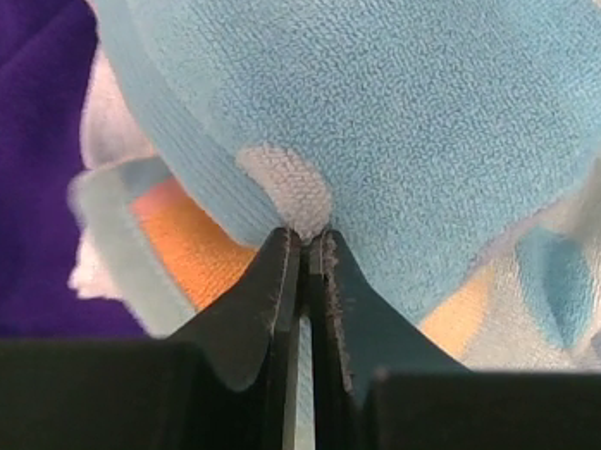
**I want to know how far the polka-dot towel near 453,14 is from the camera. Measure in millimetres. Digits only.**
145

**farther from camera: the spot at 452,64 or the spot at 532,361?**
spot at 532,361

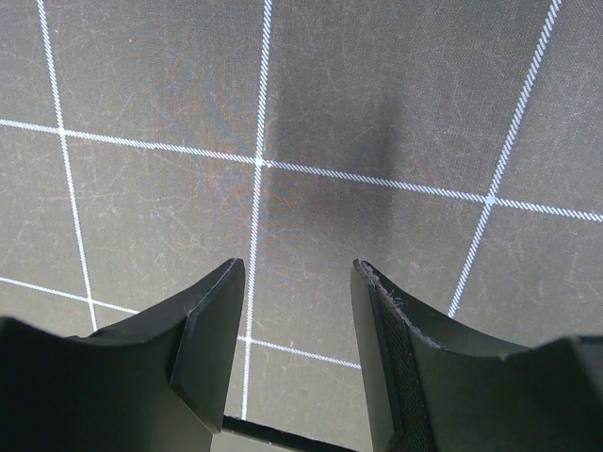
**I want to know how far the mat near 297,268 is from the camera. Measure in millimetres. Digits only.**
192

**farther from camera: the spot at 307,184 or the spot at 131,216?**
spot at 131,216

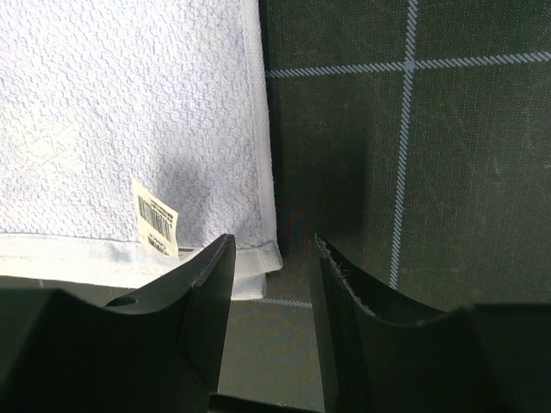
**I want to know how far the barcode tag near 156,218 is from the camera. Measure in millimetres. Digits only.**
155

**farther from camera: the hem near 258,256 or the spot at 439,130?**
hem near 258,256

